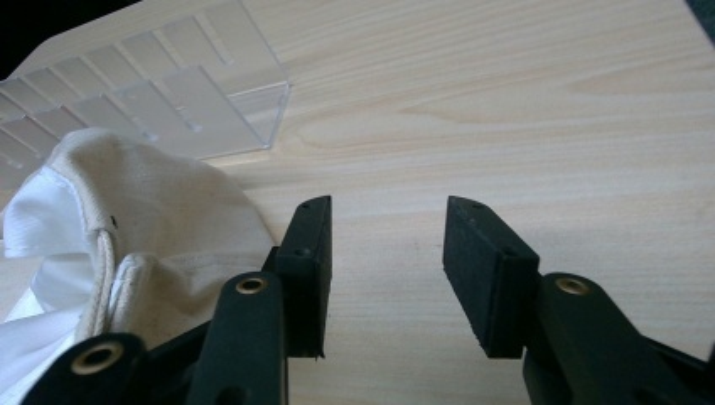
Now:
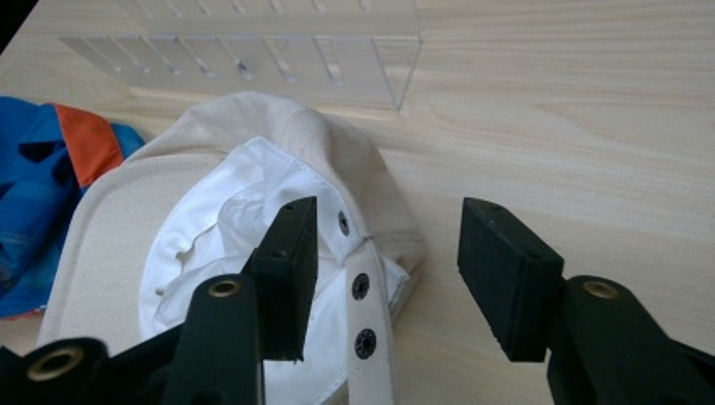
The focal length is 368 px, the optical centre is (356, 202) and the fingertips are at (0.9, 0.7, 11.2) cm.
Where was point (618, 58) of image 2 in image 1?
[467, 54]
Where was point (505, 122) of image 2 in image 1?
[372, 133]
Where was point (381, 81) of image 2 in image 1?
[235, 115]
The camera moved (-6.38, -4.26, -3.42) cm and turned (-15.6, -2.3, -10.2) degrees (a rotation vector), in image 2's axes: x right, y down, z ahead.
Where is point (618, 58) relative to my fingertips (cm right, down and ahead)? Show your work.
In image 1: (467, 54)
Lens distortion: small
Without the rotation = (467, 54) rotated by (15.6, 2.3, 10.2) degrees = (542, -54)
Shift in y = -54 - 58 = -112 px
Pixels from centre = -54 - 202 = -256 px
Depth = (focal length * move down - pixels from centre * move ahead) / shift = (368 * (-4.26) - (-256) * (-3.42)) / (-112) = (-1567.68 - 875.52) / (-112) = -2443.2 / (-112) = 21.8 cm
Right of the camera: about 15.6 cm
Down from the camera: about -8.7 cm
From the fingertips = (right, down, depth) - fingertips = (15.6, -8.7, 21.8) - (0.9, 0.7, 11.2) = (14.7, -9.4, 10.6) cm
Would the fingertips close on that exact spot? no
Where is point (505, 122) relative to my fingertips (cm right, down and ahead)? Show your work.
In image 1: (372, 133)
Lens distortion: small
Without the rotation = (372, 133) rotated by (15.6, 2.3, 10.2) degrees = (412, 27)
Shift in y = 27 - 122 = -95 px
Pixels from centre = 27 - 202 = -175 px
Depth = (focal length * move down - pixels from centre * move ahead) / shift = (368 * (-4.26) - (-175) * (-3.42)) / (-95) = (-1567.68 - 598.5) / (-95) = -2166.18 / (-95) = 22.8 cm
Right of the camera = (x - centre x) * depth / focal length = (505 - 356) * 22.8 / 368 = 9.2 cm
Down from the camera = (y - centre y) * depth / focal length = (122 - 202) * 22.8 / 368 = -5.0 cm
From the fingertips = (right, down, depth) - fingertips = (9.2, -5.0, 22.8) - (0.9, 0.7, 11.2) = (8.3, -5.7, 11.6) cm
Would the fingertips close on that exact spot? no
